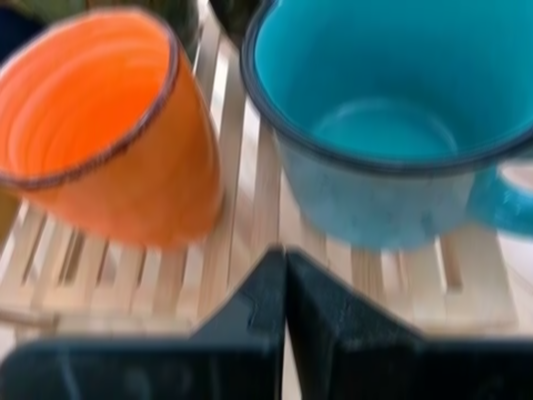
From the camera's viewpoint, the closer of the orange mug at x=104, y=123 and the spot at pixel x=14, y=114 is the spot at pixel x=14, y=114.
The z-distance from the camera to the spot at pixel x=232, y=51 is 0.297m.
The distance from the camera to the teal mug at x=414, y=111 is 0.207m.
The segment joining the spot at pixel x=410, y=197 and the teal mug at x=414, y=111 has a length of 0.101m.
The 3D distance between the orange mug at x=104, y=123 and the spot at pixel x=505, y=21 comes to 0.186m.
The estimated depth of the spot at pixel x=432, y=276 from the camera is 0.184m.
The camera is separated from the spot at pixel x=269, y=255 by 0.099m.
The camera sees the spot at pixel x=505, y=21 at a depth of 0.140m.
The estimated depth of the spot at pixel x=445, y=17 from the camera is 0.159m.
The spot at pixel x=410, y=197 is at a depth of 0.126m.
